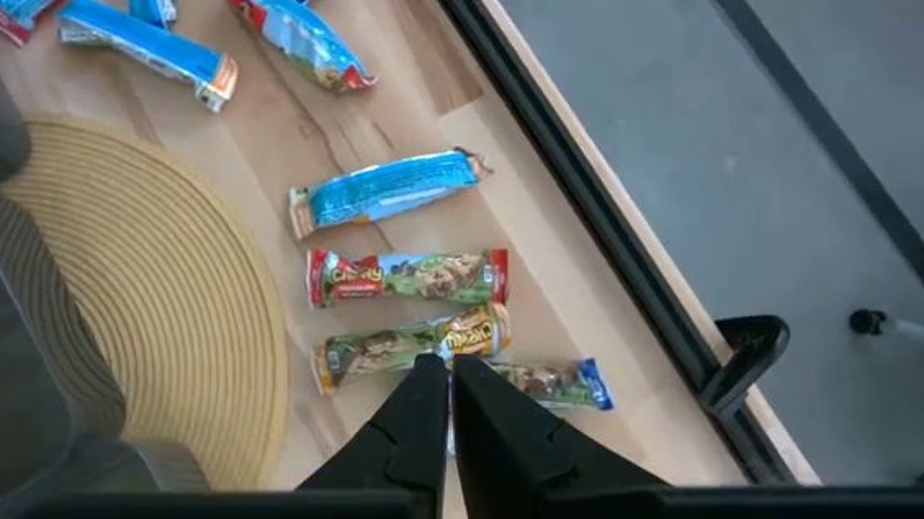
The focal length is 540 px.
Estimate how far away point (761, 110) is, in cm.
136.1
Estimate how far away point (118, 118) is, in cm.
36.9
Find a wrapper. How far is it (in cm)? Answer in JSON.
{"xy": [396, 187], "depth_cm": 35.0}
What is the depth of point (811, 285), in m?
1.28
